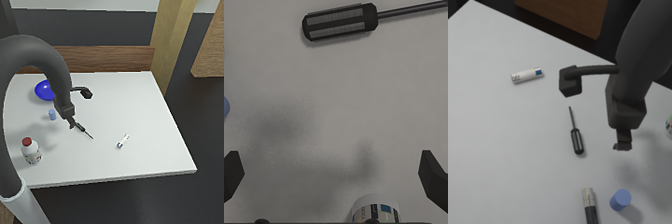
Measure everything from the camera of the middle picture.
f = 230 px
Not the pixel distance, the real one: how far is the surface at (388, 220) from the screwdriver @ (356, 19)?
Answer: Approx. 20 cm.
Give me the difference in range between the surface at (251, 199) and the surface at (343, 148), the first being farther.
Answer: Approx. 5 cm.
What depth would a depth sensor at the camera report for the screwdriver @ (356, 19)?
Answer: Approx. 16 cm.
camera to the surface at (381, 61) distance pls
Answer: Approx. 19 cm.
distance camera the surface at (318, 108)
Answer: Approx. 22 cm.
Compute the depth of the surface at (315, 71) in camera coordinates.
Answer: Approx. 20 cm.
